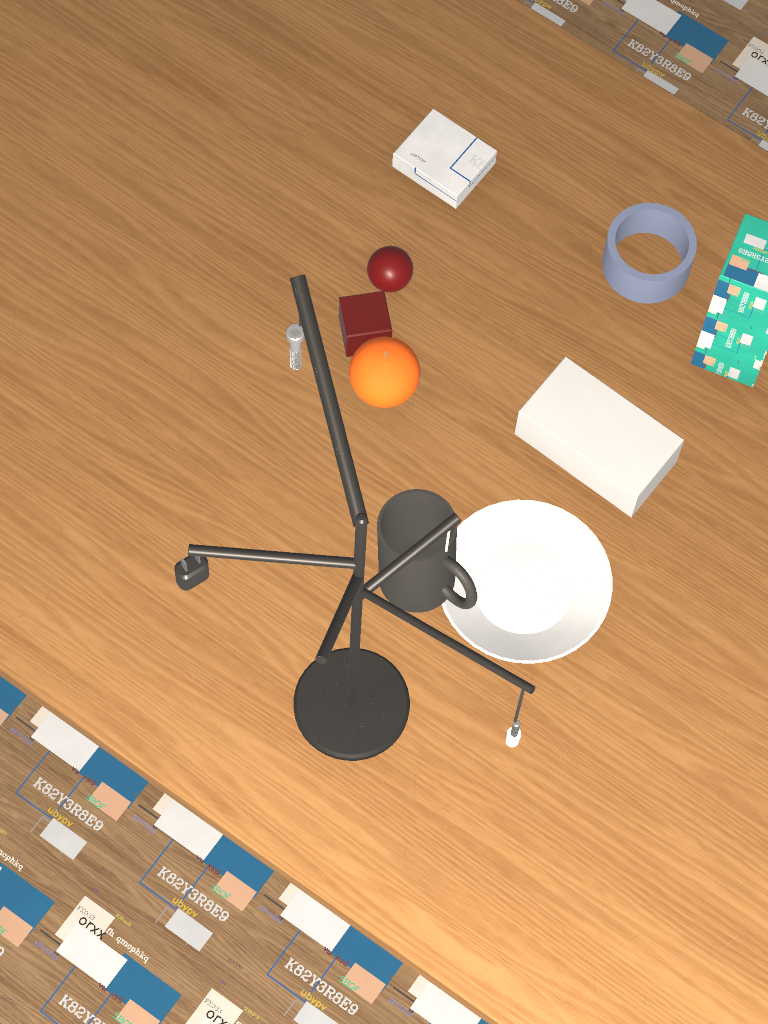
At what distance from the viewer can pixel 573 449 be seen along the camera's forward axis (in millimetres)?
2340

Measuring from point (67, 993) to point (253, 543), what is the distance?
0.911 metres

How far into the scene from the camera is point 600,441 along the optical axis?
234.4cm

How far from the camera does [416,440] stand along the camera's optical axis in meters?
2.399

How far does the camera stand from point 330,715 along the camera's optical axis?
2268 mm

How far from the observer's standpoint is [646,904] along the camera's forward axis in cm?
222.0

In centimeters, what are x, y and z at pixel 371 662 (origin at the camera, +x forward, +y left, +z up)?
(229.0, 1.2, -14.5)

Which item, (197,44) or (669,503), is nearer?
(669,503)

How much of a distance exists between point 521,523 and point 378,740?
0.875ft

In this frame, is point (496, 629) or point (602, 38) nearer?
point (496, 629)

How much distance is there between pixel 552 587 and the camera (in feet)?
7.668

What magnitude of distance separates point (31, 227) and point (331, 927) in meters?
1.046

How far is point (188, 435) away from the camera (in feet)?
7.854

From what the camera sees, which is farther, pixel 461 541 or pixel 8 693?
pixel 8 693

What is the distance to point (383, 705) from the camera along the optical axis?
227.4 centimetres

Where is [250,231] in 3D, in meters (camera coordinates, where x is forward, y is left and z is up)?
(2.488, 0.140, 0.293)

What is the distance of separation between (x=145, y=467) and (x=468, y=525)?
0.329 metres
